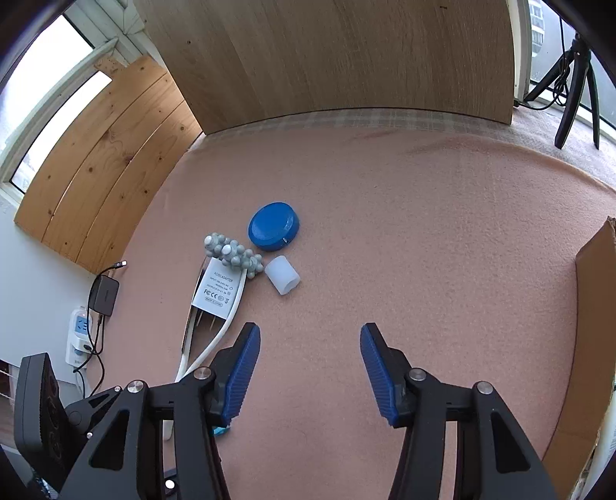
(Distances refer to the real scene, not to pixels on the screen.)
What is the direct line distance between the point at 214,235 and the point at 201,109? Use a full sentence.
The point at 214,235 and the point at 201,109 sit about 35.5 cm from each other.
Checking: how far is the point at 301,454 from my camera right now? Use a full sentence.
Relative to the camera, the point at 301,454 sits at a depth of 14.0 cm.
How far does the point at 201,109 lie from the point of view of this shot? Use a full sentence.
Seen from the camera, the point at 201,109 lies at a depth of 36.2 cm.
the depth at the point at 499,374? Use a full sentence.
The range from the camera to the point at 499,374 is 11.3 cm.
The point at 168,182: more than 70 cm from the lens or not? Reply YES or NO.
NO
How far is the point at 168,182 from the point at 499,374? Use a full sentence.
The actual distance between the point at 168,182 and the point at 499,374 is close to 55.8 cm.
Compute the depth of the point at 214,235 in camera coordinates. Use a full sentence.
Measured from the camera, the point at 214,235 is 20.0 cm away.
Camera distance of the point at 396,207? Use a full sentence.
The distance between the lens and the point at 396,207 is 19.4 cm.
